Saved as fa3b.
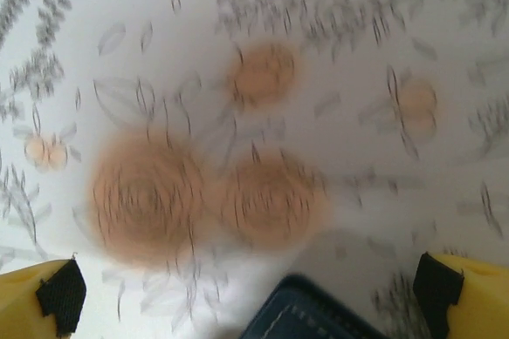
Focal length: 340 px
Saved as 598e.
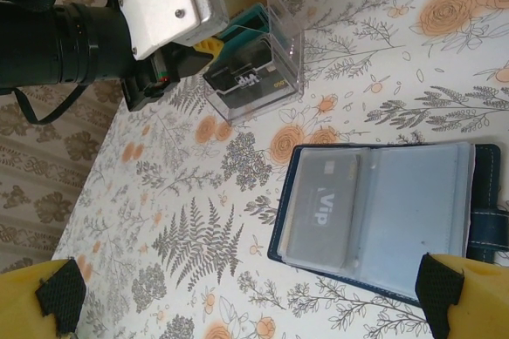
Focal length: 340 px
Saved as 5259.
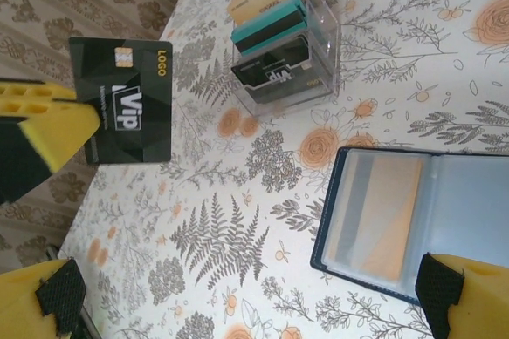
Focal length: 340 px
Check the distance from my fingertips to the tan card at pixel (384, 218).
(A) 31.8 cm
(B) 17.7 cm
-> (B)
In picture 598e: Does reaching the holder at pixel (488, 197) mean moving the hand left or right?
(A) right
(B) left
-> (A)
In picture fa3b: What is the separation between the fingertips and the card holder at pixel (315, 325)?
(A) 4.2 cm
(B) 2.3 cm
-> (B)
